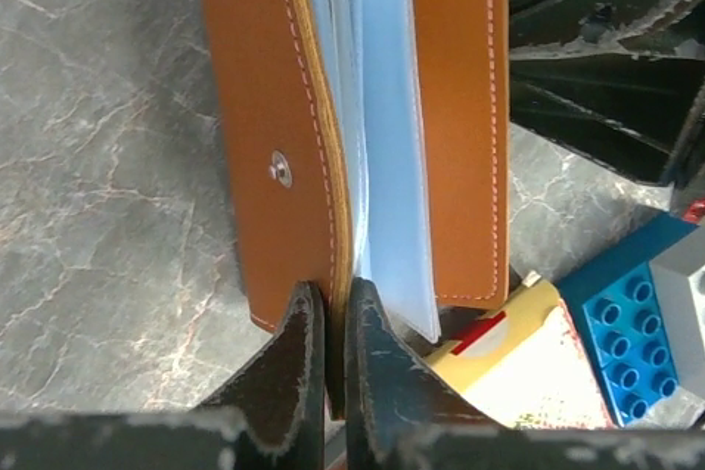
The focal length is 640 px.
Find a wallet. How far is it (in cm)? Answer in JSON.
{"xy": [356, 31], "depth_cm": 12.2}
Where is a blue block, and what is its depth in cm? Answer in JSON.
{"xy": [608, 286], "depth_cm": 23.7}
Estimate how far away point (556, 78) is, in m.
0.165
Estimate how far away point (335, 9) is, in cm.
12.0
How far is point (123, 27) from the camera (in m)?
0.170
